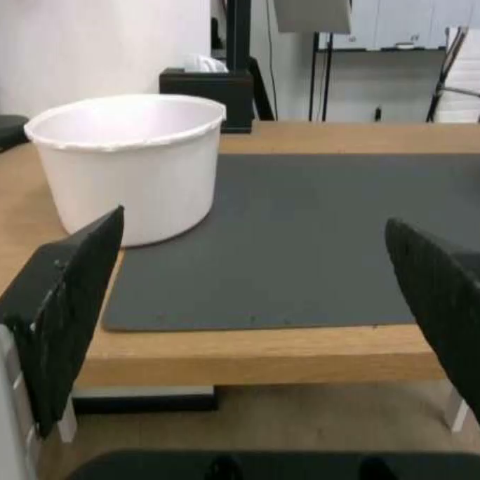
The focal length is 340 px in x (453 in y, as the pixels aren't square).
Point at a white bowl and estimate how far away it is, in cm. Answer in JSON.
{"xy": [140, 152], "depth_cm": 31.6}
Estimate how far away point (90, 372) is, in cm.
25.3
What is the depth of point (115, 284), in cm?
31.2
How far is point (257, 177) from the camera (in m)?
0.536
